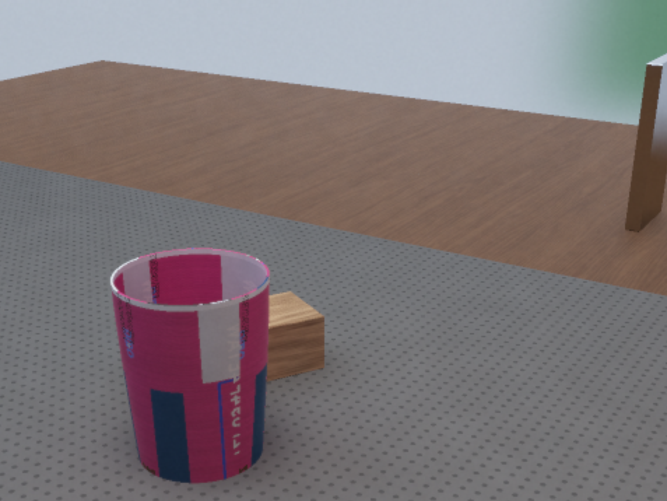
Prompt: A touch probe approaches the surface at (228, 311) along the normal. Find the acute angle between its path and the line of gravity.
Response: ~88 degrees

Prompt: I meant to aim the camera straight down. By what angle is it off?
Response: ~70 degrees

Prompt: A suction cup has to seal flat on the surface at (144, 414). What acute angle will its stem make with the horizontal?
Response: ~4 degrees

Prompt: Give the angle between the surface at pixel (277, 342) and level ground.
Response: ~90 degrees

